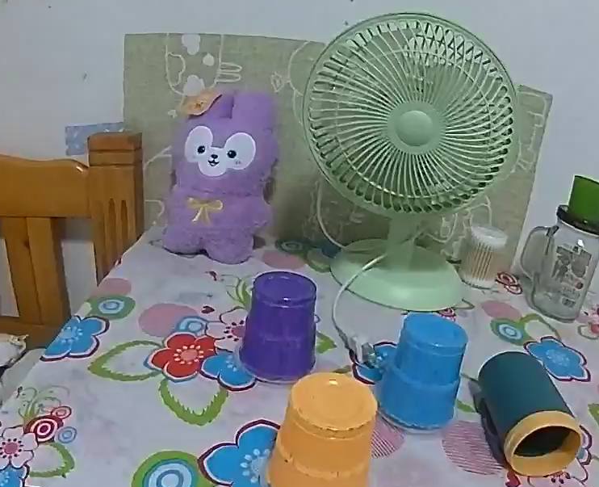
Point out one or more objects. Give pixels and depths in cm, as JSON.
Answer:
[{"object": "wooden chair", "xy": [43, 216], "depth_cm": 67.5}]

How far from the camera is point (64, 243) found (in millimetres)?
732

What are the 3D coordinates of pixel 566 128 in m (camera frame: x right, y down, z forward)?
(0.394, -0.188, 0.653)

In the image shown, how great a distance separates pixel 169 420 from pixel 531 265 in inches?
20.12

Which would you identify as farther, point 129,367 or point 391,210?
point 391,210

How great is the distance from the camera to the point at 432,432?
0.374 meters

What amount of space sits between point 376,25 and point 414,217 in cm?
20.9

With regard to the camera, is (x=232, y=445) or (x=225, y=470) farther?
(x=232, y=445)

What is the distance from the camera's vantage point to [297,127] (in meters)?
0.675

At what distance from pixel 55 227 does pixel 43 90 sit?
216mm

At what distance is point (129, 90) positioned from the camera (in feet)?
2.152

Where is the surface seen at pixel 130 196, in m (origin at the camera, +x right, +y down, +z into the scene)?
(-0.230, -0.071, 0.660)

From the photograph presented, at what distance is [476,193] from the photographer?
1.654 feet

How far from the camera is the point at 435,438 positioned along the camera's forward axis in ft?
1.201

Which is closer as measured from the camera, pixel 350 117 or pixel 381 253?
pixel 350 117

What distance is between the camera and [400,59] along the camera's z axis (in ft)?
1.469

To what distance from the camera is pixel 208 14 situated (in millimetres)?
619

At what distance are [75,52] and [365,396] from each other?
62.3 cm
